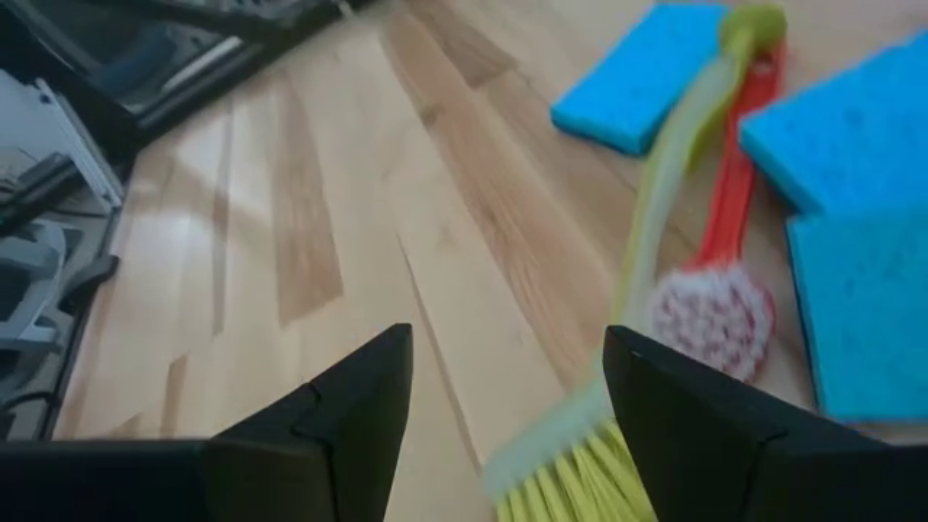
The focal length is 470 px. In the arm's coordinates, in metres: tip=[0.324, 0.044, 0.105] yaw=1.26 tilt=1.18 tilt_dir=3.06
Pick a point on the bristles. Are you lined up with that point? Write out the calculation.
Bristles: at (572, 467)
Spot straight below the gripper: (591, 442)
Gap right in the picture: about -0.007 m
Gap up in the picture: about -0.007 m
Picture right, in the arm's axes = (cos(yaw), sin(yaw)) = (cos(1.26), sin(1.26)) = (0.306, 0.952)
Picture up, in the arm's axes = (-sin(yaw), cos(yaw)) = (-0.952, 0.306)
Move = gap right * picture right + gap up * picture up = -0.007 * (0.306, 0.952) + (-0.007) * (-0.952, 0.306) = (0.005, -0.009) m
Goal = tip + move = (0.324, 0.044) + (0.005, -0.009) = (0.329, 0.035) m
Distance to move = sqrt(0.005^2 + (-0.009)^2) = 0.010 m
Lined up (within 0.02 m)? 0.010 < 0.02, so yes
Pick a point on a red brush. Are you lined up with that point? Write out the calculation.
Red brush: at (714, 303)
Spot straight below the gripper: (591, 442)
Gap right in the picture: about 0.049 m
Gap up in the picture: about 0.030 m
Picture right, in the arm's axes = (cos(yaw), sin(yaw)) = (cos(1.26), sin(1.26)) = (0.306, 0.952)
Picture up, in the arm's axes = (-sin(yaw), cos(yaw)) = (-0.952, 0.306)
Move = gap right * picture right + gap up * picture up = 0.049 * (0.306, 0.952) + 0.030 * (-0.952, 0.306) = (-0.014, 0.056) m
Goal = tip + move = (0.324, 0.044) + (-0.014, 0.056) = (0.310, 0.100) m
Distance to move = sqrt((-0.014)^2 + 0.056^2) = 0.058 m
Lined up (within 0.02 m)? 0.058 >= 0.02, so no
